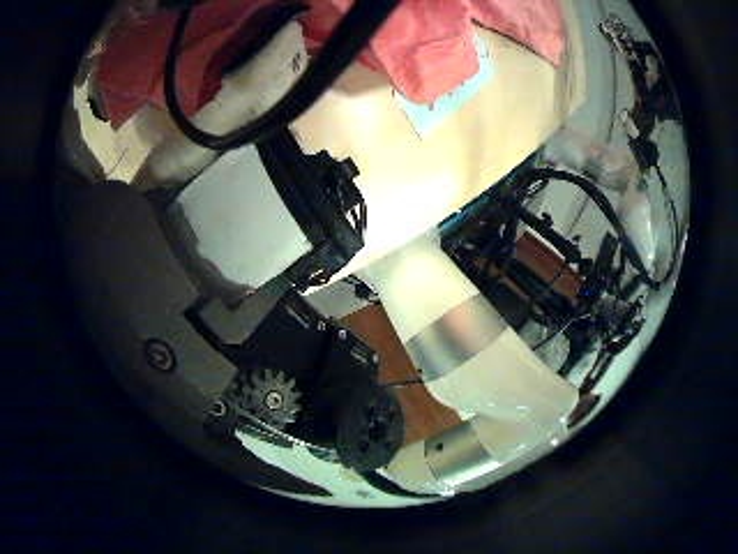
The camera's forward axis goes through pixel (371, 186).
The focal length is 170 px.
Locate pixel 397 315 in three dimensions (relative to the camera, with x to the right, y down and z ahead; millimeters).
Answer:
(24, 119, 139)

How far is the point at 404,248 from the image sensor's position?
0.178m

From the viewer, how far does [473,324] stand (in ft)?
0.333

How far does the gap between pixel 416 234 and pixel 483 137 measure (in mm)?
113

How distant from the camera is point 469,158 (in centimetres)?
14.6

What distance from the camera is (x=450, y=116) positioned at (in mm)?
117

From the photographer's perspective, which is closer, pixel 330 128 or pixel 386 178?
pixel 330 128

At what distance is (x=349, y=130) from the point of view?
0.095 metres

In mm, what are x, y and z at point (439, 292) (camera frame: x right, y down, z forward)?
(59, 92, 133)

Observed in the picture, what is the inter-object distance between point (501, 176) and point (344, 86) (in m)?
0.208

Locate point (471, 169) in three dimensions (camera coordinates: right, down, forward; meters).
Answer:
(0.097, -0.017, 0.154)

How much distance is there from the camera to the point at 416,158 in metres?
0.123

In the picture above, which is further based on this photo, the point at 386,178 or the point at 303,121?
the point at 386,178

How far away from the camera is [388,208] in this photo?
135mm

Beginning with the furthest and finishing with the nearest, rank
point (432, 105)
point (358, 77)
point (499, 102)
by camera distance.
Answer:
point (499, 102) > point (432, 105) > point (358, 77)

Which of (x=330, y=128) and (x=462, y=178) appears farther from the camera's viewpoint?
(x=462, y=178)

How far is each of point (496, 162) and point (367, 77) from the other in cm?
16.8

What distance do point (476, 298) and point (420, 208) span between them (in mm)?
99

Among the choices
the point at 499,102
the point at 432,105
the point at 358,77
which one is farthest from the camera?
the point at 499,102

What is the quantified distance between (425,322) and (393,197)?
0.359 feet

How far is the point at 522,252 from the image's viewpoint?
1072 millimetres

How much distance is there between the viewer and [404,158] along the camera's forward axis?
0.390 feet

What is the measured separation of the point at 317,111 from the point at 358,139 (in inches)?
1.12
